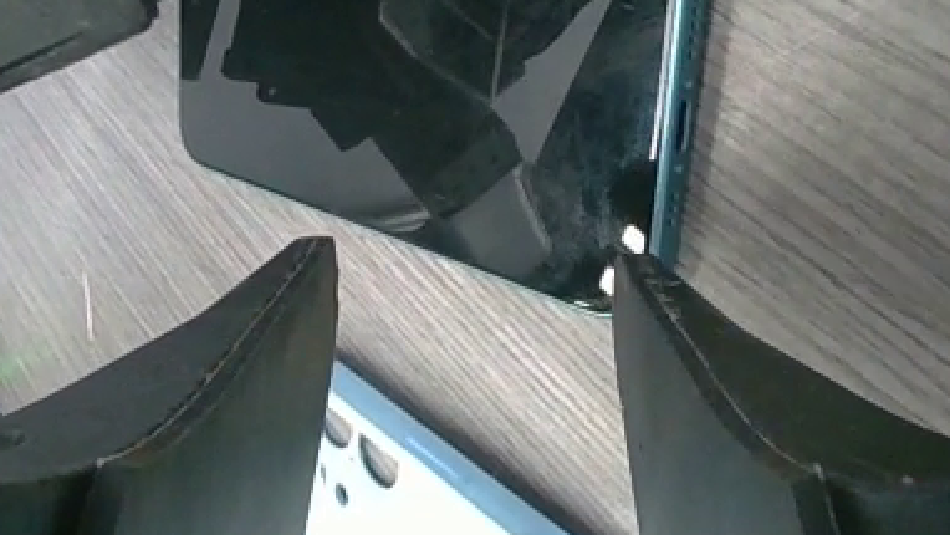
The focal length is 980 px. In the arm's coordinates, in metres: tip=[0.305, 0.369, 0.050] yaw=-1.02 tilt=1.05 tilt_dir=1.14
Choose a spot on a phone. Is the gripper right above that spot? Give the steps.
Phone: at (461, 70)
Going straight down, the gripper lands at: (582, 254)
Offset right in the picture ≈ -0.027 m
Offset up in the picture ≈ 0.032 m
Picture right, in the arm's axes = (cos(yaw), sin(yaw)) = (cos(-1.02), sin(-1.02)) = (0.523, -0.852)
Picture up, in the arm's axes = (-sin(yaw), cos(yaw)) = (0.852, 0.523)
Move = offset right × picture right + offset up × picture up = -0.027 × (0.523, -0.852) + 0.032 × (0.852, 0.523) = (0.013, 0.040) m
Goal = tip + move = (0.305, 0.369) + (0.013, 0.040) = (0.318, 0.409) m
Length of the move = √(0.013² + 0.040²) = 0.042 m
Lined up (within 0.02 m)? 0.042 ≥ 0.02, so no
